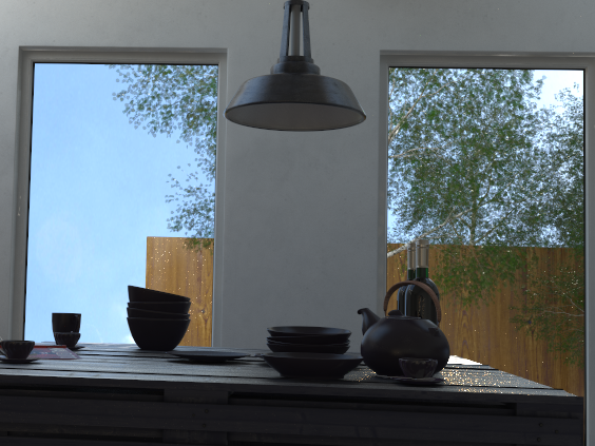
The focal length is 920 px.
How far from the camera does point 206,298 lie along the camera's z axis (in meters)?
4.24

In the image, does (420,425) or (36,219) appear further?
(36,219)

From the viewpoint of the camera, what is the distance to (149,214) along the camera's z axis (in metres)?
4.28

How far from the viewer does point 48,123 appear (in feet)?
14.2

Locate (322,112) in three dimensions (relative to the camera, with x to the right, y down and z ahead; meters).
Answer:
(0.08, -0.35, 2.96)

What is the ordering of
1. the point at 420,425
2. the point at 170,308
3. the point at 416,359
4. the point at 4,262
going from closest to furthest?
the point at 420,425 → the point at 416,359 → the point at 170,308 → the point at 4,262

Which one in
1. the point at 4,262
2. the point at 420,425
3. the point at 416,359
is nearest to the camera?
the point at 420,425

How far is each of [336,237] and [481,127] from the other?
0.85 m

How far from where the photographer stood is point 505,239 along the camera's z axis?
423cm

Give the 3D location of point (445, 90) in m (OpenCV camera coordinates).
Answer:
(0.68, -0.61, 4.30)

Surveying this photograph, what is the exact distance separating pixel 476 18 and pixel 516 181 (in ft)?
2.49

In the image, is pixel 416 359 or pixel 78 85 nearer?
pixel 416 359

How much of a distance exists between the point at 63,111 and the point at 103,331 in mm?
1059

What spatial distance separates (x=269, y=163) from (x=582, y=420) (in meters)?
2.57

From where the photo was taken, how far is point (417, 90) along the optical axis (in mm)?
4297

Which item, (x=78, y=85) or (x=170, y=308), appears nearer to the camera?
(x=170, y=308)

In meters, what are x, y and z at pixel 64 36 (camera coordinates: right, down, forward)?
(-1.08, -0.87, 4.26)

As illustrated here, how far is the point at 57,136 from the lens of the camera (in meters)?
4.32

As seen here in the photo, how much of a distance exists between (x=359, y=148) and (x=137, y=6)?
122cm

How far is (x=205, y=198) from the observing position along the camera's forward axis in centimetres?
428

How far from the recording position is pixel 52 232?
14.0 ft

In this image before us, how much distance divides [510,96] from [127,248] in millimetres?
1900

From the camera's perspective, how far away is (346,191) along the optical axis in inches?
165
